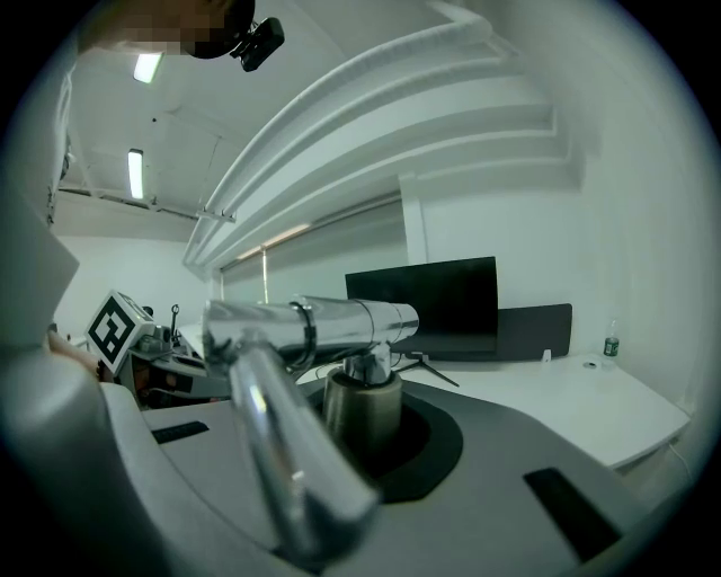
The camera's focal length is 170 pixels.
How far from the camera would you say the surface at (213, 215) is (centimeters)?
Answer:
128.2 centimeters.
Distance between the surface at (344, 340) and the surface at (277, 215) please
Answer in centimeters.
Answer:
171.1 centimeters.
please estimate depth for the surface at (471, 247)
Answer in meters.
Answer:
0.707 meters.
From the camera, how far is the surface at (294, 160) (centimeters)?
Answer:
112.9 centimeters.
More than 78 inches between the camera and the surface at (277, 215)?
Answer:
Nope.
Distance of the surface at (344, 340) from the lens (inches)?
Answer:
2.6 inches.
